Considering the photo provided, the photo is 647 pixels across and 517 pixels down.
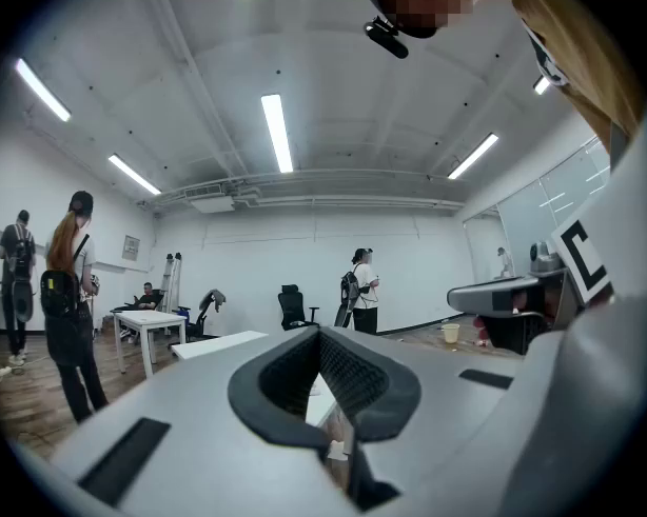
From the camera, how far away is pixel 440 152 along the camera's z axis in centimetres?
276.1

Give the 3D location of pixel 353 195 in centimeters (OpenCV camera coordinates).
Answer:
(60.5, -126.1, 300.4)

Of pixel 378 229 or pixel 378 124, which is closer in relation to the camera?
pixel 378 124

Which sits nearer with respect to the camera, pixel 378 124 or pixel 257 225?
pixel 378 124

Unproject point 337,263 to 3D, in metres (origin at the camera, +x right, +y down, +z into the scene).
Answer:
(0.299, 0.111, 3.321)

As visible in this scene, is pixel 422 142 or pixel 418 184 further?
pixel 418 184

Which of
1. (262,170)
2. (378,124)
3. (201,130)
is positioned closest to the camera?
(201,130)

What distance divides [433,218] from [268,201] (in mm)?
4180

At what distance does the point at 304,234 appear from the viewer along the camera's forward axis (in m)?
3.394

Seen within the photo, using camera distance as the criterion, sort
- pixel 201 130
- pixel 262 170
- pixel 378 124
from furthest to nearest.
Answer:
1. pixel 262 170
2. pixel 378 124
3. pixel 201 130

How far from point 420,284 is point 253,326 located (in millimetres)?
3774

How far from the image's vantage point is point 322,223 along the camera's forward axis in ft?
11.414

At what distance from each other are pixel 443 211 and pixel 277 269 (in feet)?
15.468

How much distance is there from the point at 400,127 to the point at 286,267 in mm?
3662

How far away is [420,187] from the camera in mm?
3657

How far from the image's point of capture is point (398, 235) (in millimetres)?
3567

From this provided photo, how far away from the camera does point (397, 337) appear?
111.70 inches

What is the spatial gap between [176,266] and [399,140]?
5.715m

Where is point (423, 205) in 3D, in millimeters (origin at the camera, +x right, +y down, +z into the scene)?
(2418, -1254, 3382)

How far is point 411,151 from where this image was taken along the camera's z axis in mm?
2943

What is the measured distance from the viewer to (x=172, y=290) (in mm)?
2730

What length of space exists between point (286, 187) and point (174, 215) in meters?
3.187

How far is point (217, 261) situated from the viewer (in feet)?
10.201
